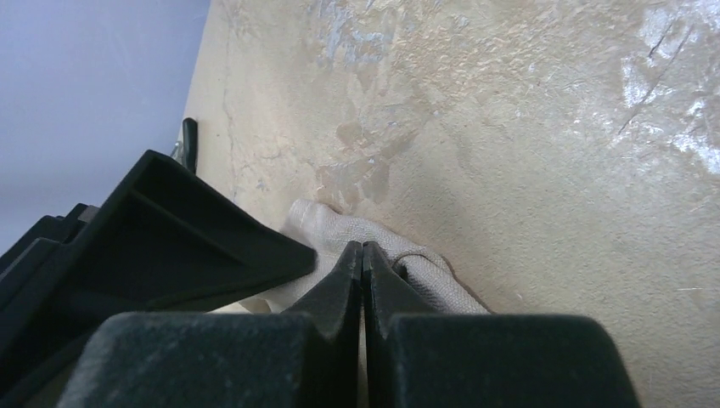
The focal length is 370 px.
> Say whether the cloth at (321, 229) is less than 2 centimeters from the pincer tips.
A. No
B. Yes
A. No
